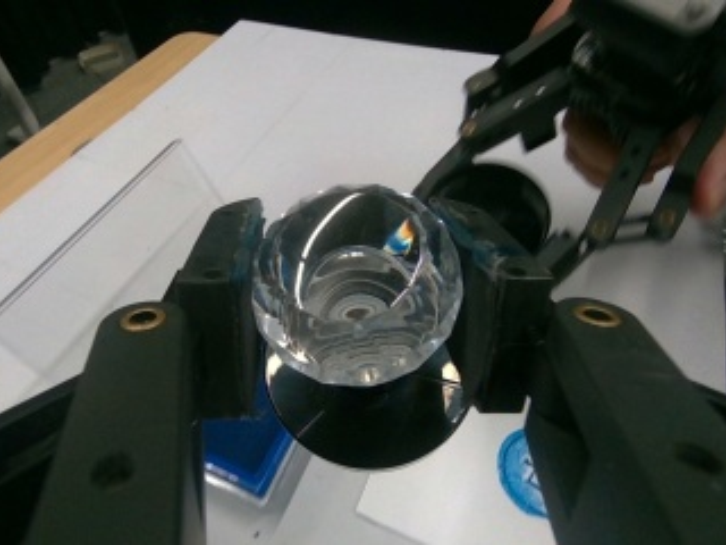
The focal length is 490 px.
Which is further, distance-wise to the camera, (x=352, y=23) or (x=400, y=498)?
(x=352, y=23)

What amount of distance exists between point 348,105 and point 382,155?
0.08 m

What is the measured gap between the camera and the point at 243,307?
0.271 feet

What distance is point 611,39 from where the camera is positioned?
7.11 inches

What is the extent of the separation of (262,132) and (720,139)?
331 millimetres

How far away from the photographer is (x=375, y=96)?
1.525ft

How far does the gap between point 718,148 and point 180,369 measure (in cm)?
22.1

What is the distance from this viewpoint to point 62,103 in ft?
5.71

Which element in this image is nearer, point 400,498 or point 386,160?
point 400,498

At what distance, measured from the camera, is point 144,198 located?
250 mm

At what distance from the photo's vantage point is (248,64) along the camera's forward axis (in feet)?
1.69

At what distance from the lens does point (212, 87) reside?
485mm

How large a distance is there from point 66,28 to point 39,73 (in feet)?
0.73

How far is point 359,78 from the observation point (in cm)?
48.9

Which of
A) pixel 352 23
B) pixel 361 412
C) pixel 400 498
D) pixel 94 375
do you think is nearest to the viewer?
pixel 94 375

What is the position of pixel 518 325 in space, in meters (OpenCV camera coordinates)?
(0.026, 0.009, 0.084)

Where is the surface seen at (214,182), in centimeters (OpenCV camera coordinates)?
(-12.0, -7.2, 38.8)

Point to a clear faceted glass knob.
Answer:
(357, 282)
